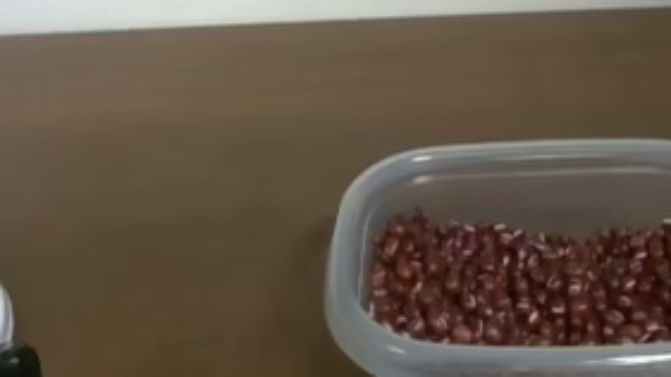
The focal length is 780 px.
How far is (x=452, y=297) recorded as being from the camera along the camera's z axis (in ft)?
0.897

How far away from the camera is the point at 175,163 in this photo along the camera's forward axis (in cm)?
47.1

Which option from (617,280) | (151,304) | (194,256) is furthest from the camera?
(194,256)

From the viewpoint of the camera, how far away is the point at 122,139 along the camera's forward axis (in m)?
0.501

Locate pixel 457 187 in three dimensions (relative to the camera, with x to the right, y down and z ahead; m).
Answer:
(0.050, -0.001, 0.316)

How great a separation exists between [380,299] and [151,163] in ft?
0.786

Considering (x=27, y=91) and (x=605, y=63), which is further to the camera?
(x=27, y=91)

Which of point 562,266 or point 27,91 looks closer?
point 562,266

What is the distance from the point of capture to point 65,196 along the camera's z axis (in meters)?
0.454

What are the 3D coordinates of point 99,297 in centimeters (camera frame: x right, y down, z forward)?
(-10.8, 4.9, 38.2)

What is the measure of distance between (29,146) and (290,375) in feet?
0.867

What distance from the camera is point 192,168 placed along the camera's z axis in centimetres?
46.6

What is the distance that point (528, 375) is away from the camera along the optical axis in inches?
8.82

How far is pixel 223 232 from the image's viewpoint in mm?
411

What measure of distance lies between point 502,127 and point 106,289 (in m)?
0.239

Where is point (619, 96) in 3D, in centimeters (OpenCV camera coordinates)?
(18.6, -6.0, 48.6)

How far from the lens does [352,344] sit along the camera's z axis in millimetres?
244

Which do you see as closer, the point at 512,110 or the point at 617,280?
the point at 617,280

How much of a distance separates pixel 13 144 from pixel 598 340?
39.2 centimetres

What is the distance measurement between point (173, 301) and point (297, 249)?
63mm

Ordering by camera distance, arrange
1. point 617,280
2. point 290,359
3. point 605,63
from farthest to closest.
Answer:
point 605,63 → point 290,359 → point 617,280

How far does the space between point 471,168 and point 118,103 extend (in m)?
0.309

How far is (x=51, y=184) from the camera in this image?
467mm
